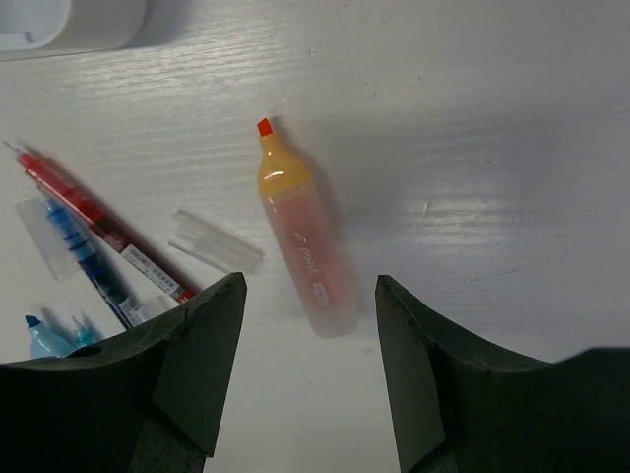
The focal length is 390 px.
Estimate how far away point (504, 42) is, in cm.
13.6
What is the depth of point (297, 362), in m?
0.208
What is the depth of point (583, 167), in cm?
15.2
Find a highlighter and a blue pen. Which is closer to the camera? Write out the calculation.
Highlighter: pixel (298, 217), depth ≈ 16.0 cm
Blue pen: pixel (93, 263), depth ≈ 18.4 cm
Depths: 16.0 < 18.4
Answer: highlighter
